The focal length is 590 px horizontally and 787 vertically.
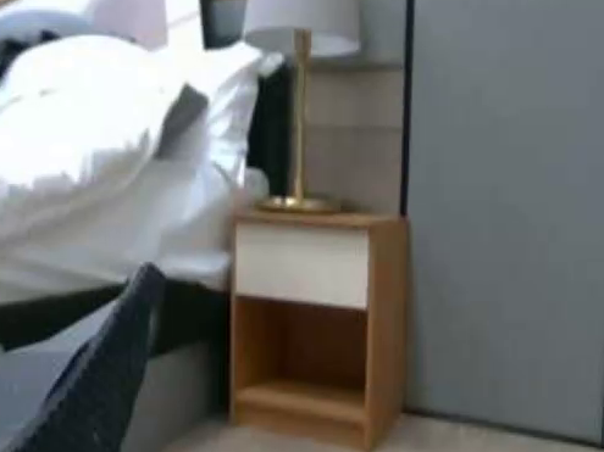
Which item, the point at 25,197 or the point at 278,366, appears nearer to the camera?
the point at 25,197

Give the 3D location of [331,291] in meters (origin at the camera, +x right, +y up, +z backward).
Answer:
(0.071, -0.116, -1.373)

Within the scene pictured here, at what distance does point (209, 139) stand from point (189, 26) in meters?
0.399

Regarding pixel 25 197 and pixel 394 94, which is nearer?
pixel 25 197

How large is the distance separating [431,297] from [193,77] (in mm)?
758

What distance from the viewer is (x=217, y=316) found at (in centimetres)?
154.1

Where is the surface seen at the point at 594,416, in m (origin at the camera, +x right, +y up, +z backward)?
(0.748, -0.363, -1.409)

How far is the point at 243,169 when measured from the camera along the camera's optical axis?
60.26 inches

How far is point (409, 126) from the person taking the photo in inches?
62.66

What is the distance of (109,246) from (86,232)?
2.44 inches

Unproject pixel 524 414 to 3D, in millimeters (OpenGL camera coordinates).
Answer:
(590, -376, -1491)

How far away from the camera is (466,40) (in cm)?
151.7

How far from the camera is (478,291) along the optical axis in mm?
1528

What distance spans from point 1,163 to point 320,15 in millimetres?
754

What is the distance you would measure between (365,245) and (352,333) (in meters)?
0.317

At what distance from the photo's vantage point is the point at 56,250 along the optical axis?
107.0 cm

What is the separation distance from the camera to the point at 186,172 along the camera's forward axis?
1.394m

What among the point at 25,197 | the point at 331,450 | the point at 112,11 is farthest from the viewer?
the point at 112,11

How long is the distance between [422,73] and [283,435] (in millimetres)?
787

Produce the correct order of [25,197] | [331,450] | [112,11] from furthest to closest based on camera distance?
[112,11]
[331,450]
[25,197]

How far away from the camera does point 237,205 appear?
4.955 ft

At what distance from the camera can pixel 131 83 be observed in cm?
131.9
